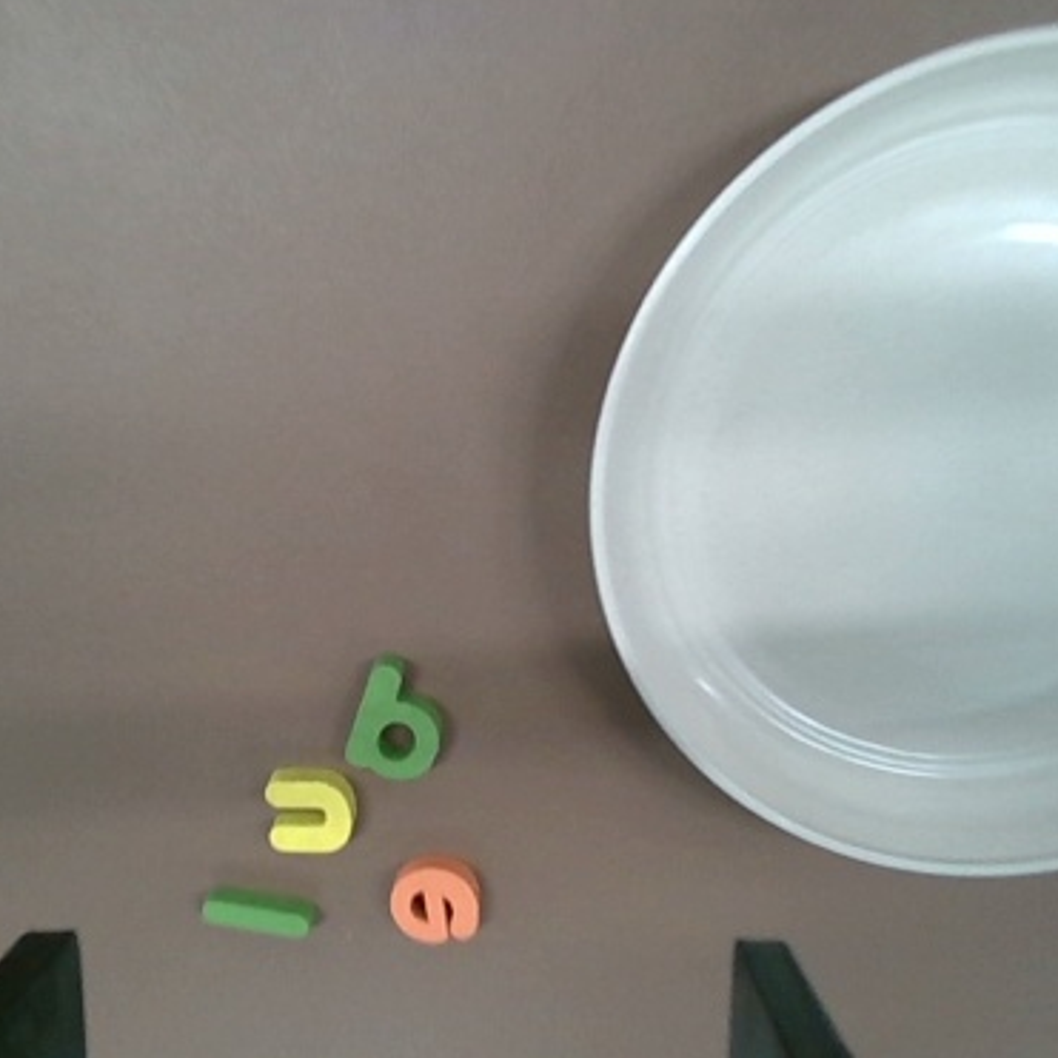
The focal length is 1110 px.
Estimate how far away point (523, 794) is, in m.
0.312
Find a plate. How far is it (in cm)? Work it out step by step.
Position in the image: (999, 446)
Opposite edges: (990, 38), (990, 874)
Span in pixels = 874 − 38 = 836 px
Actual span ≈ 19.7 cm
Depth = focal length × actual span / span in pixels = 1110 × 19.7 / 836 = 26.2 cm
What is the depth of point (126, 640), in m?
0.306
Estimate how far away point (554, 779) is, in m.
0.310
